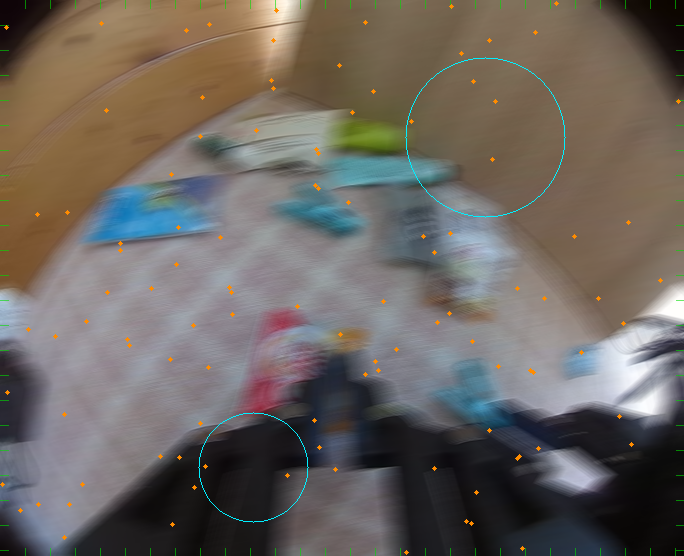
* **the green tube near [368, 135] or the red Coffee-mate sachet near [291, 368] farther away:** the green tube
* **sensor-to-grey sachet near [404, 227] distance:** 181 mm
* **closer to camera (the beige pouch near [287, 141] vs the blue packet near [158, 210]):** the blue packet
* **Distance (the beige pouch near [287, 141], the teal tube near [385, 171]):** 85 mm
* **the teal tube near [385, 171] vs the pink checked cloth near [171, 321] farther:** the teal tube
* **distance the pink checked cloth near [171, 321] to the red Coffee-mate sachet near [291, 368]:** 79 mm
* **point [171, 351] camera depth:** 129 mm
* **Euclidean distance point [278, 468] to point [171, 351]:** 111 mm
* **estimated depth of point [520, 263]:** 212 mm
